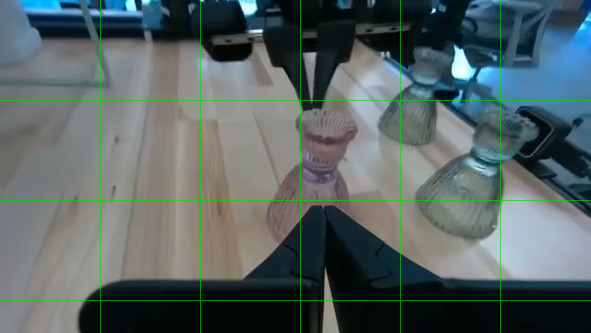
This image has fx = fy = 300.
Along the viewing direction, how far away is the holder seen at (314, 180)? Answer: approximately 0.20 m
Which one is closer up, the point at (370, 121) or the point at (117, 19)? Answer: the point at (370, 121)
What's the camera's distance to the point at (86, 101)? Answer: approximately 0.36 m
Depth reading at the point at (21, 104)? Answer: approximately 0.34 m
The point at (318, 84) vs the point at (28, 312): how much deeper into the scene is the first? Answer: approximately 0.09 m
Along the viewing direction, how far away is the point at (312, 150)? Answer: approximately 0.19 m
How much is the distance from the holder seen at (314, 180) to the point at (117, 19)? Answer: approximately 0.57 m
